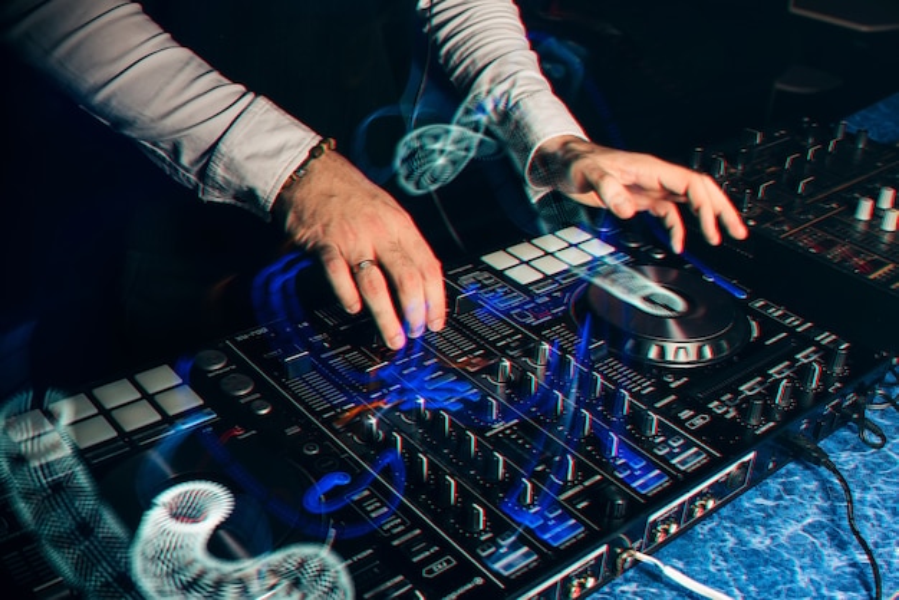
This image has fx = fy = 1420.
In camera coordinates, the shirt cuff seen at column 256, row 157 has a depth of 1.43 m.
The jog wheel platter seen at column 665, row 319 has a depth from the camera of 1.52 m.
The maximum extent of the shirt cuff seen at column 256, row 157 is roughly 0.11 m.
The overall length of the jog wheel platter seen at column 665, row 319 works out to 0.19 m.
